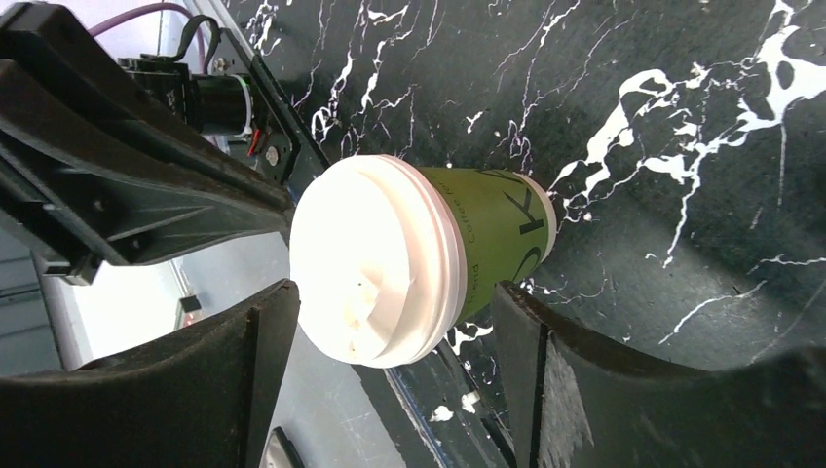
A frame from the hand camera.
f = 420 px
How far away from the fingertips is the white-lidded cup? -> 0.5 in
